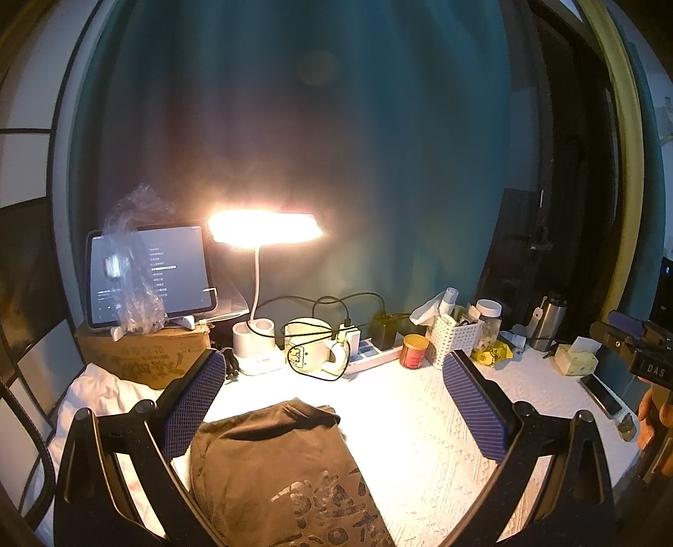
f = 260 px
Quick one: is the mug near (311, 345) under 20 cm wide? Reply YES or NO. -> YES
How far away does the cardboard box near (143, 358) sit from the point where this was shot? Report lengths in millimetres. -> approximately 338 mm
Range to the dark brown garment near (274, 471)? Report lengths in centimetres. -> approximately 26 cm
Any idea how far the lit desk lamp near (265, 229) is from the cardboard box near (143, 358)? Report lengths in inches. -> approximately 12 in
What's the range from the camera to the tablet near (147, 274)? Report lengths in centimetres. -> approximately 35 cm
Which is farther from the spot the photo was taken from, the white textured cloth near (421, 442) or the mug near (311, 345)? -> the mug
